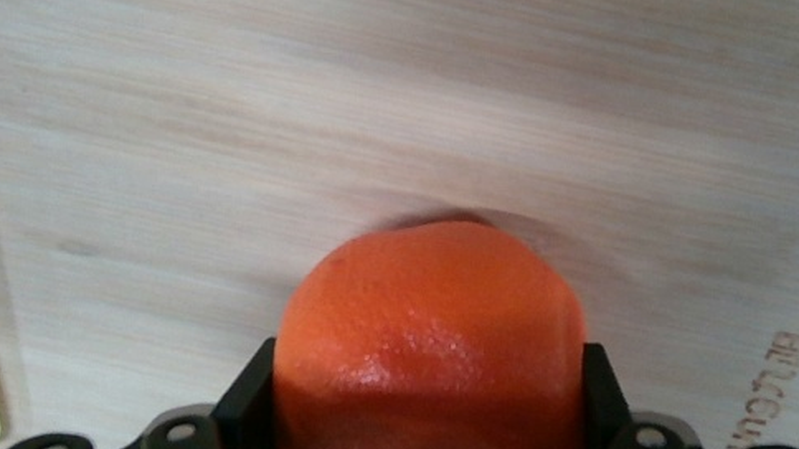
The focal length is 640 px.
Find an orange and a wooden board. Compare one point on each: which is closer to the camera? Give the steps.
Orange: at (430, 347), depth ≈ 12.2 cm
Wooden board: at (217, 71), depth ≈ 15.5 cm
Comparison: 12.2 < 15.5
Answer: orange
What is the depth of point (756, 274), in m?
0.16
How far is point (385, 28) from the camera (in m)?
0.15
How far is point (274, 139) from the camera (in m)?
0.16
